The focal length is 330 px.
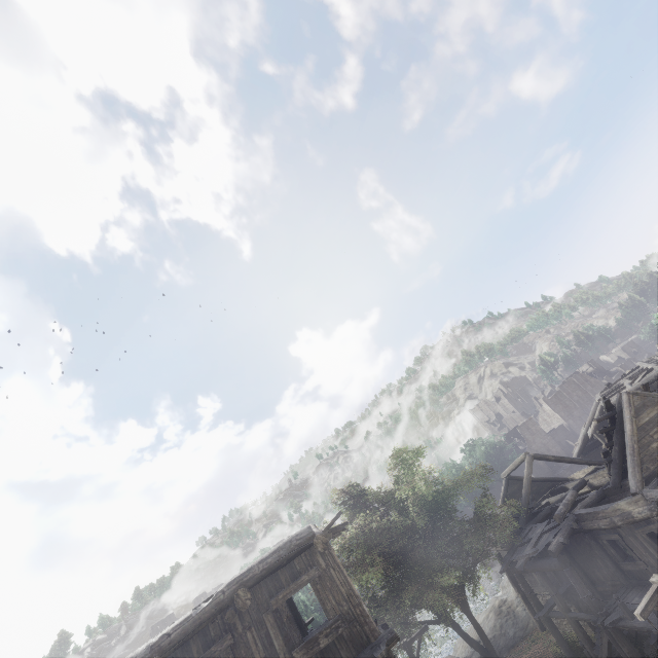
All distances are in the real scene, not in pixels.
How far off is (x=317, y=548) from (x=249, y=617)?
2.15 m

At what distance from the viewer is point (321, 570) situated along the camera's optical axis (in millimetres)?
8672

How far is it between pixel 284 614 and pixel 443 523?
1661 centimetres

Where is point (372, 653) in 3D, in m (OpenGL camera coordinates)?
(1.02, -7.57, -7.68)

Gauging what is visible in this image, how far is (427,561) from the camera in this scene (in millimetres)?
18906

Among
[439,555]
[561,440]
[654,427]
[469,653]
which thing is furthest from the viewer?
[561,440]

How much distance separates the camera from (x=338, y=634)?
7.88m

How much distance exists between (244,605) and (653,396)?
20.3 metres

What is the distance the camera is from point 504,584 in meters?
29.0

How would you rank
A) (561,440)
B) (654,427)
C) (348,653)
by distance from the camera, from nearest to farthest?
(348,653) < (654,427) < (561,440)

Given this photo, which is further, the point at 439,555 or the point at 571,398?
the point at 571,398

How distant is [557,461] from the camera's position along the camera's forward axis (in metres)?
23.5

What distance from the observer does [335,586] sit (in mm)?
8477

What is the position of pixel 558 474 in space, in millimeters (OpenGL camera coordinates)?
(42212, -26725, -60438)

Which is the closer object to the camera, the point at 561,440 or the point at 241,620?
the point at 241,620

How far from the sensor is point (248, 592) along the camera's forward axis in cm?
826

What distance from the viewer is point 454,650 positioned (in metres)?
26.2

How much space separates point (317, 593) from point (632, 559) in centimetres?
1563

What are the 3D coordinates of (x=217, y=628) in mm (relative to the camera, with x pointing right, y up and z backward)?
(-2678, -7195, -7898)

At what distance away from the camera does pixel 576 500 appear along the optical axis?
19.1 metres

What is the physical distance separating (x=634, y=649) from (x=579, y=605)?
531cm

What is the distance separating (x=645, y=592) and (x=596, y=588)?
3.42 meters

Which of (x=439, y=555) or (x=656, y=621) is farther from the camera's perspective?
(x=439, y=555)
